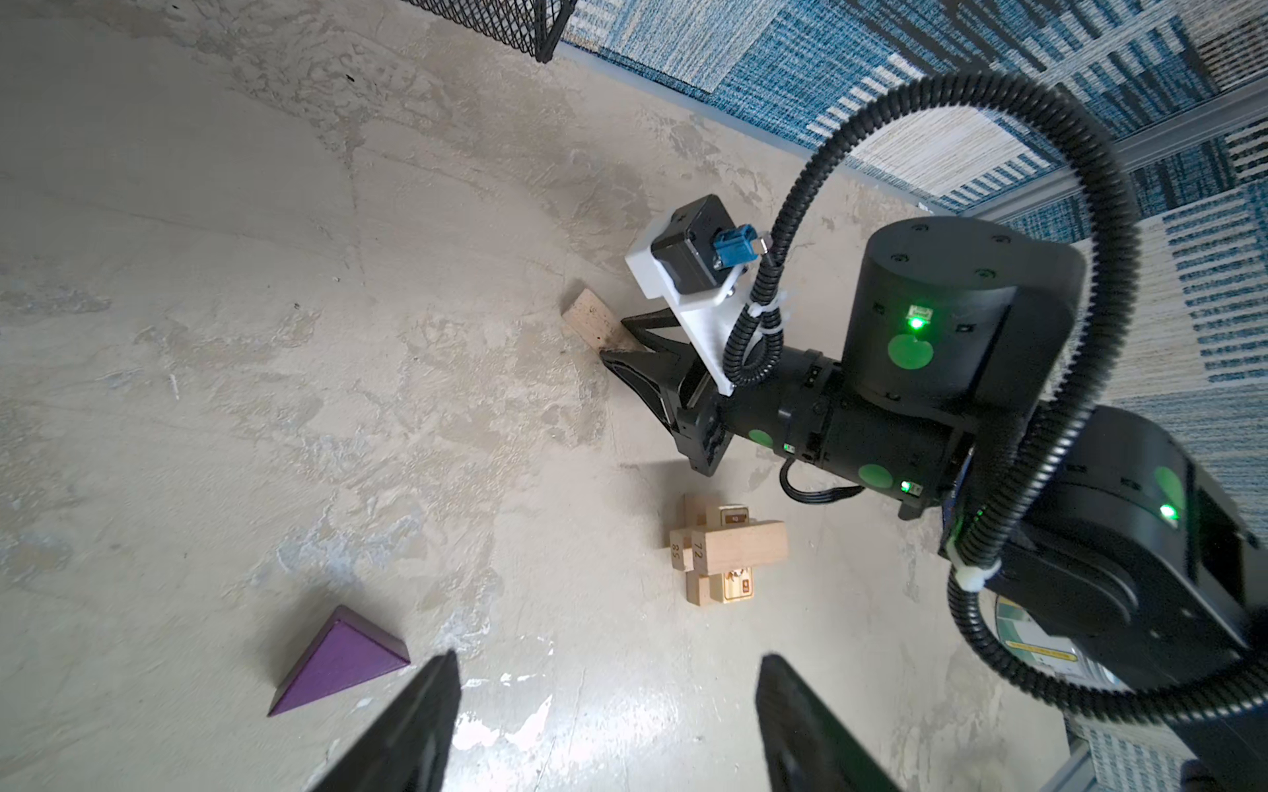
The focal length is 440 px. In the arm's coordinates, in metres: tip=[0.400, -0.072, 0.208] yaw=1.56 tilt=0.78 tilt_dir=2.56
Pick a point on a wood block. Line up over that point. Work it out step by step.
Wood block: at (750, 546)
Going straight down, the gripper lands at: (448, 526)
Offset right in the image: about 0.186 m
Offset up in the image: about -0.019 m
Image right, in the arm's axes = (cos(yaw), sin(yaw)) = (cos(1.56), sin(1.56)) = (0.011, 1.000)
Image up, in the arm's axes = (-sin(yaw), cos(yaw)) = (-1.000, 0.011)
Move = offset right * image right + offset up * image up = 0.186 * (0.011, 1.000) + (-0.019) * (-1.000, 0.011) = (0.021, 0.186) m
Goal = tip + move = (0.400, -0.072) + (0.021, 0.186) = (0.421, 0.114) m
Length of the move = sqrt(0.021^2 + 0.186^2) = 0.187 m
Lined up already (within 0.02 m)? 0.187 >= 0.02, so no
